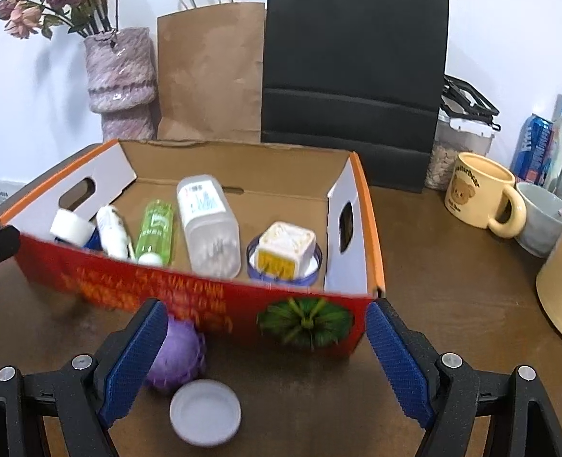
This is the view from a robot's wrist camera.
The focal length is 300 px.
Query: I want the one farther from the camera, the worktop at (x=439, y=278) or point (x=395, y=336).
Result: the worktop at (x=439, y=278)
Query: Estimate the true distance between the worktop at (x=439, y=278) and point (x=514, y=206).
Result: 0.154 m
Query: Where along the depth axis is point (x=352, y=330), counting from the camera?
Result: 0.170 m
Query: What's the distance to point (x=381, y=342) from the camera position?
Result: 0.096 m
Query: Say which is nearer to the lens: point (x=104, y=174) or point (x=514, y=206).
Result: point (x=514, y=206)
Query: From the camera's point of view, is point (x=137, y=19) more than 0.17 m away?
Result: yep
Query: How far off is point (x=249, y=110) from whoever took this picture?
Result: 0.434 m
